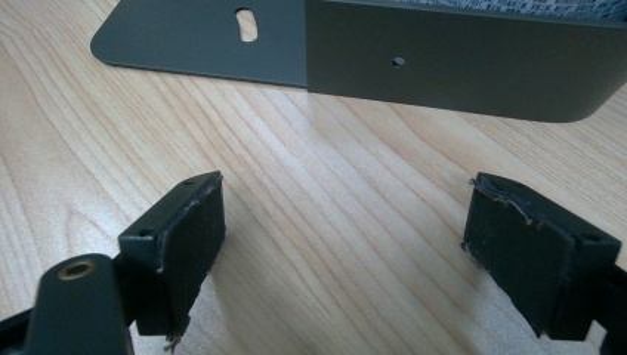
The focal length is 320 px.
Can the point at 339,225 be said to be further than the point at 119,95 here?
No

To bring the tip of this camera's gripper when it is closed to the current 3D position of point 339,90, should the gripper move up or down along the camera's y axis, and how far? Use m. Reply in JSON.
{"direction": "up", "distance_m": 0.041}

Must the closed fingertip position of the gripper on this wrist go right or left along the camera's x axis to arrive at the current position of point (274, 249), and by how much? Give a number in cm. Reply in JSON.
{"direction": "left", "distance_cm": 2.1}

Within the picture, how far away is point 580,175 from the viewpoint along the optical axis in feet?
0.370

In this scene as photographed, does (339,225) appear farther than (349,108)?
No

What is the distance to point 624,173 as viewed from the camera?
0.371 feet

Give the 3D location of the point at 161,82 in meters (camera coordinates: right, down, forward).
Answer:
(-0.064, -0.040, 0.135)

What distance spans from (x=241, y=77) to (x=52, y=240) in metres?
0.088

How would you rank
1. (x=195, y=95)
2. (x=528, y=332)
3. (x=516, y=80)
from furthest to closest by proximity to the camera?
(x=195, y=95)
(x=516, y=80)
(x=528, y=332)

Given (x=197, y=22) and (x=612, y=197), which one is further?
(x=197, y=22)

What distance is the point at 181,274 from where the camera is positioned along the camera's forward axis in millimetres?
68

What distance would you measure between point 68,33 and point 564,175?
8.57 inches

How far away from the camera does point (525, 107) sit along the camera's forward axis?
0.392ft

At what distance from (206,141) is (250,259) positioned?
0.049m

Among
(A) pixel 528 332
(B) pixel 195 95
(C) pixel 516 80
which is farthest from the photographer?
(B) pixel 195 95

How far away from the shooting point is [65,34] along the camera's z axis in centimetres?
14.9

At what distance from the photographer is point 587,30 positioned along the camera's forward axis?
0.091 meters

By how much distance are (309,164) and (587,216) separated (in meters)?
0.094

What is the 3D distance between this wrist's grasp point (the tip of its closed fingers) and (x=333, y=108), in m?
0.037

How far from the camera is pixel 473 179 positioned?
0.361 feet

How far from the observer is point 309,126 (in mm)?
123

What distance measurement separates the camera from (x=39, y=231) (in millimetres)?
104

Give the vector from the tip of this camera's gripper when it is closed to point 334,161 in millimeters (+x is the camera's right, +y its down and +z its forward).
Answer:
(-1, -12, 4)

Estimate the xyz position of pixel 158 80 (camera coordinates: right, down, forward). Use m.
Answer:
(-0.065, -0.041, 0.136)

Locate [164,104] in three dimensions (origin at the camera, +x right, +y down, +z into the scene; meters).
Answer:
(-0.060, -0.029, 0.129)

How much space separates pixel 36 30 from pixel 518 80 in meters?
0.209

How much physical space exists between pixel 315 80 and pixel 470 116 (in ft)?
0.205
